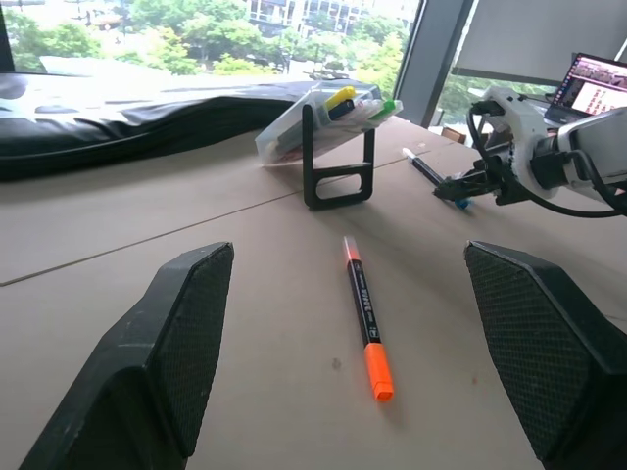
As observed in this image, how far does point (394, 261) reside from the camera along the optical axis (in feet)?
1.035

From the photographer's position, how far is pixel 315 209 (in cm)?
36.4

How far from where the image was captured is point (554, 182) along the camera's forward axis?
331 millimetres

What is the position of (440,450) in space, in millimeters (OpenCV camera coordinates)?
(59, 101, 183)

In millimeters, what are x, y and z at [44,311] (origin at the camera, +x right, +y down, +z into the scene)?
(-145, 40, 206)

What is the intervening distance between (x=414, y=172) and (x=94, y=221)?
0.368m

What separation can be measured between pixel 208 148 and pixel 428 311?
0.966ft

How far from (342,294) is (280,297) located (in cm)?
4.4

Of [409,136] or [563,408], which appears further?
[409,136]

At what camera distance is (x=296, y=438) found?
0.572 ft

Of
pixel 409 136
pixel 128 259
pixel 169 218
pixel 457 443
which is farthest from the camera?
pixel 409 136

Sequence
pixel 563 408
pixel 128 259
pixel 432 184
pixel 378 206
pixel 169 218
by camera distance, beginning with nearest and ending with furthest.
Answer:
pixel 563 408 → pixel 128 259 → pixel 169 218 → pixel 378 206 → pixel 432 184

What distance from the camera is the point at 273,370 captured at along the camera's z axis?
20.3 cm

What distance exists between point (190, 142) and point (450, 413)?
346mm

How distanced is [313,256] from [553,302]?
23.7 cm

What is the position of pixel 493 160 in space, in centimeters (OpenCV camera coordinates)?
(16.3, -7.1, 35.4)

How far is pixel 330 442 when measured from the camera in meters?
0.176

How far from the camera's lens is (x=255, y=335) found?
0.220m

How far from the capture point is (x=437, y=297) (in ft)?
0.936

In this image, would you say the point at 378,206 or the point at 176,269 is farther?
the point at 378,206

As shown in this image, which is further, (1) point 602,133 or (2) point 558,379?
(1) point 602,133

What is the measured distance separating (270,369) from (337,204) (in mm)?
205

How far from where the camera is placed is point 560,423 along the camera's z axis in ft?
0.212
